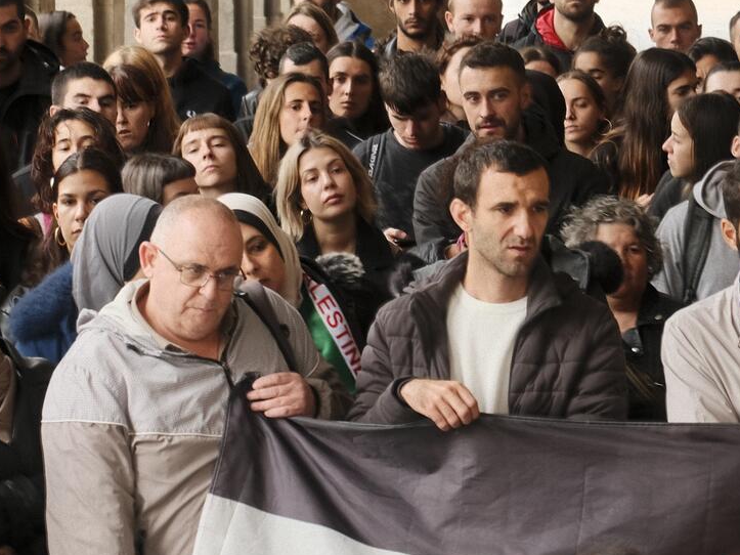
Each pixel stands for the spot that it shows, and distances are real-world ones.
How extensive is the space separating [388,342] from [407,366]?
0.08 meters

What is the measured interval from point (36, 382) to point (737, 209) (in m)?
1.77

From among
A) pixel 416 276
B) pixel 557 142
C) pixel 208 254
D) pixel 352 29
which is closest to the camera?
pixel 208 254

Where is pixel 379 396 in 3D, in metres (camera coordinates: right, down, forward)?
(0.02, 0.29, 6.80)

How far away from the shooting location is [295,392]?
21.8 feet

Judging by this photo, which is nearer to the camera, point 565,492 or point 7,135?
point 565,492

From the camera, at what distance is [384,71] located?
11781 millimetres

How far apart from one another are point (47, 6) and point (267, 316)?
9.68 meters

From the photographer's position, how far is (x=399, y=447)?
6.68 meters

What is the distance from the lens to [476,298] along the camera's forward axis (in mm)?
6892

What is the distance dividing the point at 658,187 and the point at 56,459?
4.09 meters

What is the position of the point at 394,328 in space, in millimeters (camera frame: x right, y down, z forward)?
(60, 124, 6858)

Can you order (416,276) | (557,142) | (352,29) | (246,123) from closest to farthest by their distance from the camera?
(416,276) < (557,142) < (246,123) < (352,29)

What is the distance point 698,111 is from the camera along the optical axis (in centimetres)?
984

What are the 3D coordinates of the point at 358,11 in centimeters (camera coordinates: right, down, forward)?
(-12, -314, 3322)

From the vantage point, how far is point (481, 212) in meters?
6.81

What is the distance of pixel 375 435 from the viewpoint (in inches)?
263

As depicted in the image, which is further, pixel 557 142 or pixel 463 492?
pixel 557 142

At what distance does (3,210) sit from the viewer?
29.2ft

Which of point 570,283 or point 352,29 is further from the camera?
point 352,29

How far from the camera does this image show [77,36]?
13.7 m

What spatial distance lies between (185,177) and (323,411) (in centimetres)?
155

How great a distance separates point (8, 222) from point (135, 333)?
234 centimetres
